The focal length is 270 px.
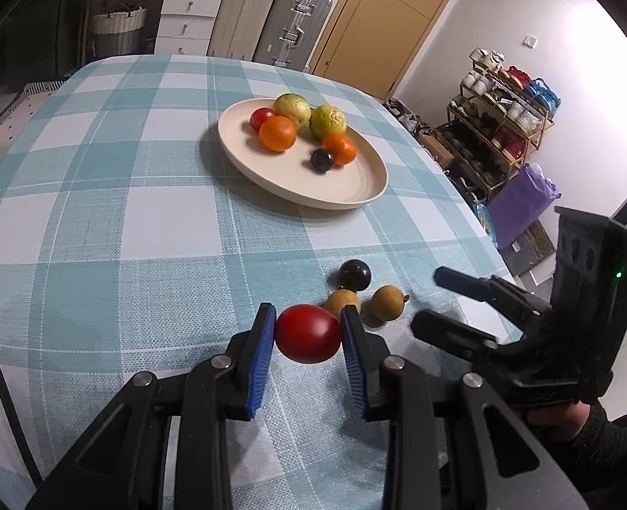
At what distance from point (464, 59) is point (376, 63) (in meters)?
0.831

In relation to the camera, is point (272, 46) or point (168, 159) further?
point (272, 46)

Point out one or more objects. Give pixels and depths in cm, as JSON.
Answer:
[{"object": "shoe rack", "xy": [499, 131], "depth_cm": 121.8}, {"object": "red tomato", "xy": [308, 334], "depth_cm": 11.3}, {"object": "cream plate", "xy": [350, 189], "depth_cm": 28.3}, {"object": "dark plum", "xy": [356, 275], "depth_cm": 19.5}, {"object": "purple bag", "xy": [522, 200], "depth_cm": 112.2}]

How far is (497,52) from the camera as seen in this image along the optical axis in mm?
1024

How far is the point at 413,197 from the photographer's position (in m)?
0.341

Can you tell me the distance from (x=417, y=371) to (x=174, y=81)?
1.499 ft

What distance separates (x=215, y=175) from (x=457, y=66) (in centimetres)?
247.3

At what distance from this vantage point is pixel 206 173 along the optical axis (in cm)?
22.1

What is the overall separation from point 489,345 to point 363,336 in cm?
7.8

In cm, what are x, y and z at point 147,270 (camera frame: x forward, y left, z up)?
(15.2, 11.1, -1.1)

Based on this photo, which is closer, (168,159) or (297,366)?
(297,366)

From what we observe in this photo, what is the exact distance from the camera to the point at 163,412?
0.205ft

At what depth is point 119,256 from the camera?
147 mm

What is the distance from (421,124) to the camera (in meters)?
1.836

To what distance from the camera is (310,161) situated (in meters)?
0.286

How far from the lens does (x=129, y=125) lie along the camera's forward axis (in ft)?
0.712

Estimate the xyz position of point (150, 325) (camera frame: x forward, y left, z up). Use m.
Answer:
(0.135, 0.098, -0.044)

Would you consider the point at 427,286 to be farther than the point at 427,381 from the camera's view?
Yes
